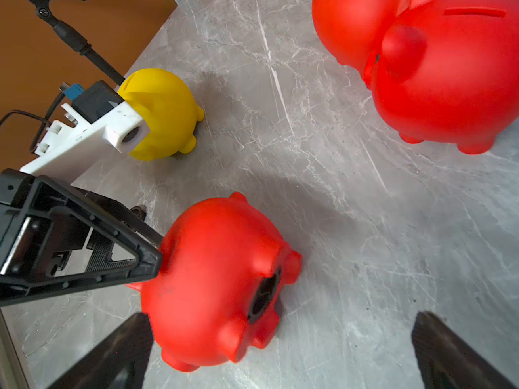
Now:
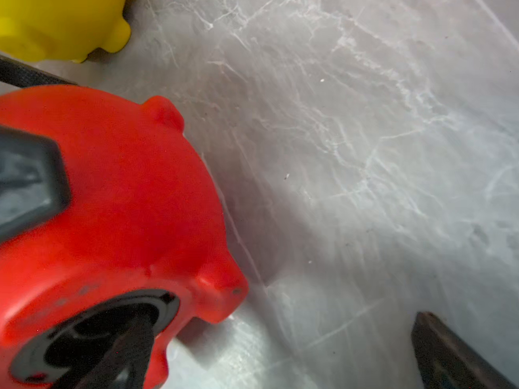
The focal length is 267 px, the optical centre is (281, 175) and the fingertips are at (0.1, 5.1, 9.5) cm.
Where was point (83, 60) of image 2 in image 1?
[167, 156]
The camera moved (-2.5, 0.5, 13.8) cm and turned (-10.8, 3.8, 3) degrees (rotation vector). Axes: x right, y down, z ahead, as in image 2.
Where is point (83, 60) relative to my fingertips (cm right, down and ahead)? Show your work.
Match in image 1: (167, 156)
Lens distortion: small
Corrected for the turn = (167, 156) rotated by (10.8, -3.8, -3) degrees = (139, 110)
Disparity in x = 139 - 83 = 56 px
Pixels from centre = 139 - 281 = -142 px
Depth = (focal length × move right - pixels from centre × move ahead) / disparity = (267 × (-2.5) - (-142) × 13.8) / 56 = (-667.5 - (-1959.6)) / 56 = 1292.1 / 56 = 23.1 cm
Right of the camera ≈ -17.2 cm
Down from the camera ≈ -9.3 cm
Offset = (right, down, depth) - fingertips = (-17.2, -9.3, 23.1) - (0.1, 5.1, 9.5) = (-17.3, -14.4, 13.6) cm
Is that point where the fingertips would close? no
